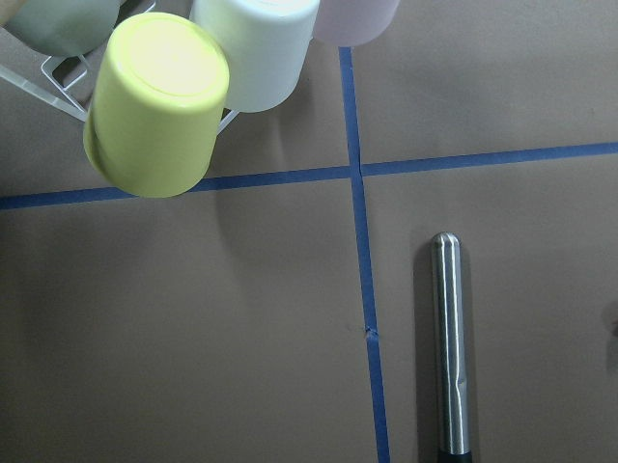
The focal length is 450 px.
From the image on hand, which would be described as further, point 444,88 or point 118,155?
point 444,88

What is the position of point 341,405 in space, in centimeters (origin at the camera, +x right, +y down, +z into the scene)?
(2.6, 14.0, 36.6)

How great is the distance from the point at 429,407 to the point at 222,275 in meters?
0.20

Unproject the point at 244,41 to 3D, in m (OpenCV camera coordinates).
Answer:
(-0.033, -0.097, 0.226)

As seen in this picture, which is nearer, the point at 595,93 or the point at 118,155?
the point at 118,155

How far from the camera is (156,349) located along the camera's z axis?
14.11 inches

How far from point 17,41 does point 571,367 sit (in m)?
0.52

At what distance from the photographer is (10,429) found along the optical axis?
1.159 ft

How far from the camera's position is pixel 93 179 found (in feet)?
1.17

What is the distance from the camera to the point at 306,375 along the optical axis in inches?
14.35

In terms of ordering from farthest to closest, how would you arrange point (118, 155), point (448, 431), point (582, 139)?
1. point (582, 139)
2. point (448, 431)
3. point (118, 155)

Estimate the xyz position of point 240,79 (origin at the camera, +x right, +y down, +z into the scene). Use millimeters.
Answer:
(-38, -86, 250)

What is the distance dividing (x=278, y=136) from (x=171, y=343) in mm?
187

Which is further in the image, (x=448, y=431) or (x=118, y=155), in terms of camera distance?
(x=448, y=431)

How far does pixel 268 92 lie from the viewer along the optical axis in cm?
26.3

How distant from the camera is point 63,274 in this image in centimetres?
35.5

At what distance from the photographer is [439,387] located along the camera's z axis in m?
0.36

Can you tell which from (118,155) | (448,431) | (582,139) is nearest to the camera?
(118,155)

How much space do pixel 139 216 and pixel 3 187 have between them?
108 mm

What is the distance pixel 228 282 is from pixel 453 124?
0.22 m

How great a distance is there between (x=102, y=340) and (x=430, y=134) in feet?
1.02

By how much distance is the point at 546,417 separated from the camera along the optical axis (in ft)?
1.23

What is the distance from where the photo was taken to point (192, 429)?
14.18 inches
